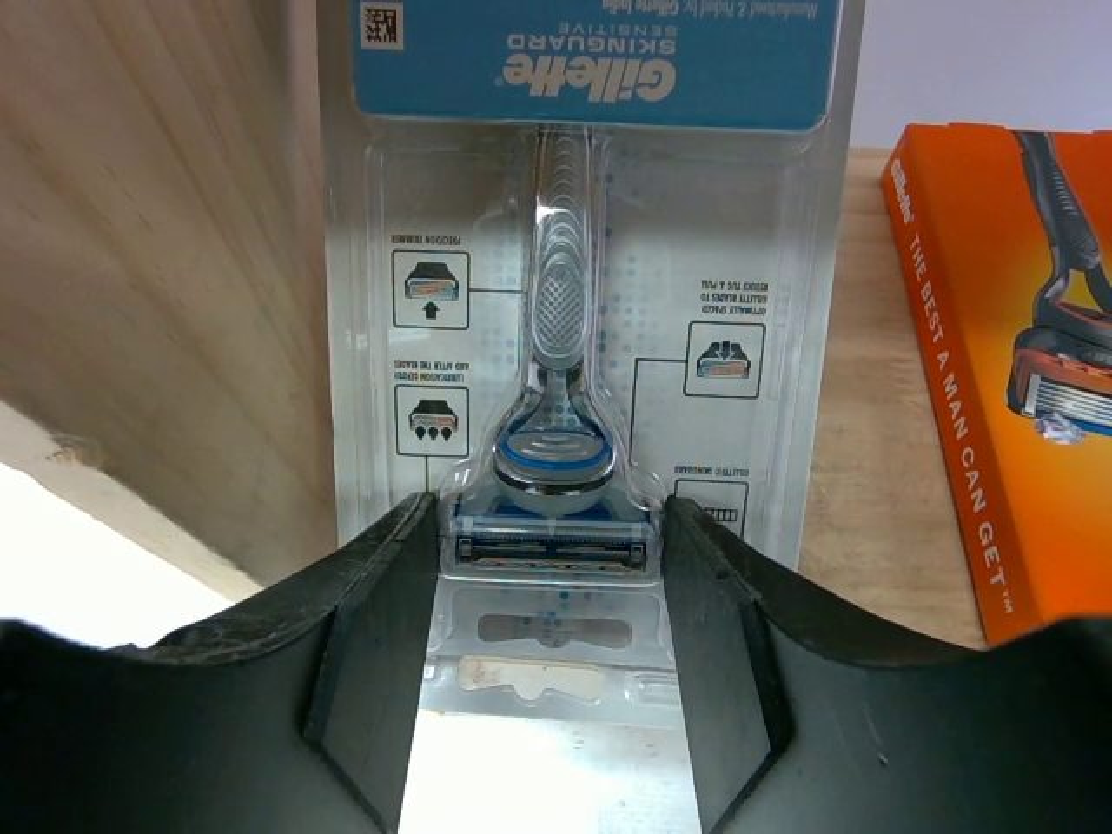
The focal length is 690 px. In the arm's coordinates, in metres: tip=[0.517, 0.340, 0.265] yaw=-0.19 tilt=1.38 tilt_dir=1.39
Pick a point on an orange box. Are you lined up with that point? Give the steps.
Orange box: at (998, 209)
Where the gripper would land if it went straight down: (539, 500)
Error right in the image ≈ 0.146 m
Error up in the image ≈ 0.110 m
Image right, in the arm's axes = (cos(yaw), sin(yaw)) = (cos(-0.19), sin(-0.19)) = (0.982, -0.189)
Image up, in the arm's axes = (-sin(yaw), cos(yaw)) = (0.189, 0.982)
Move = error right * image right + error up * image up = 0.146 * (0.982, -0.189) + 0.110 * (0.189, 0.982) = (0.164, 0.080) m
Goal = tip + move = (0.517, 0.340) + (0.164, 0.080) = (0.681, 0.420) m
Length of the move = sqrt(0.164^2 + 0.080^2) = 0.182 m
Lined up (within 0.02 m)? 0.182 >= 0.02, so no
